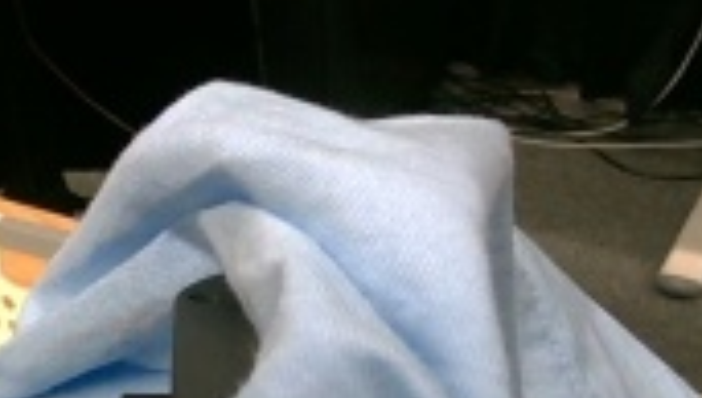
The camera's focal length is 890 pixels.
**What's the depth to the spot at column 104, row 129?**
roughly 158.6 cm

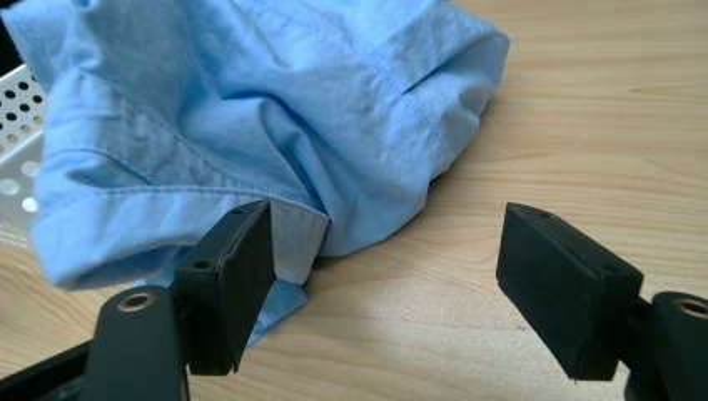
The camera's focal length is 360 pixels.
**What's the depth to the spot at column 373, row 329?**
roughly 16.3 cm

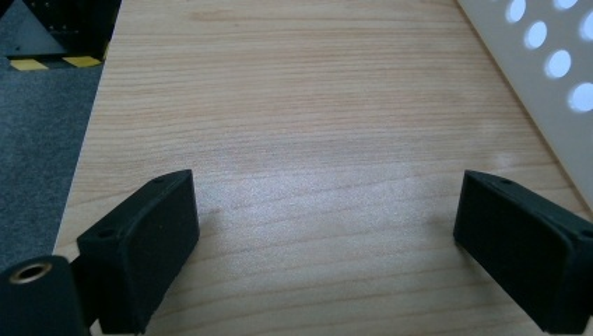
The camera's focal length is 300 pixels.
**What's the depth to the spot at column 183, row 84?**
roughly 12.8 cm

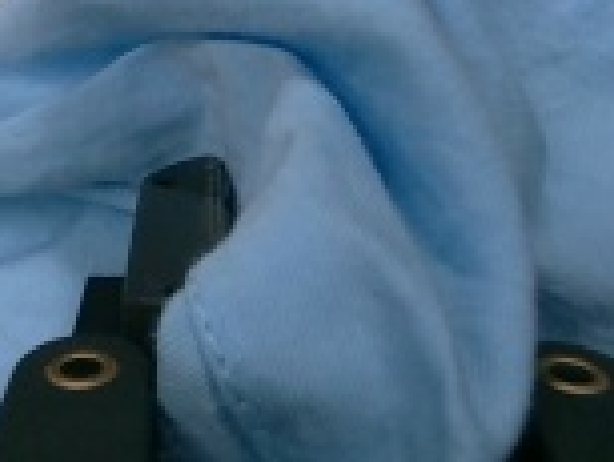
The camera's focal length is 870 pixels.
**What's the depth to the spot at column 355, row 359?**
roughly 6.9 cm

